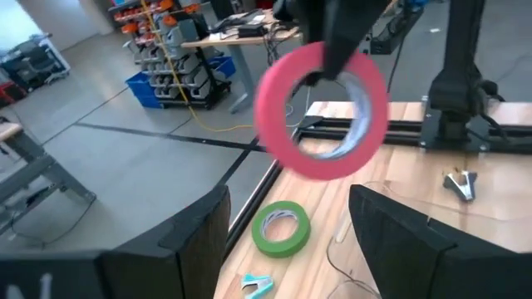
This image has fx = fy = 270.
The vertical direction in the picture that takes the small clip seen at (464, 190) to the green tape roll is down.
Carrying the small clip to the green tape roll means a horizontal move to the left in the frame.
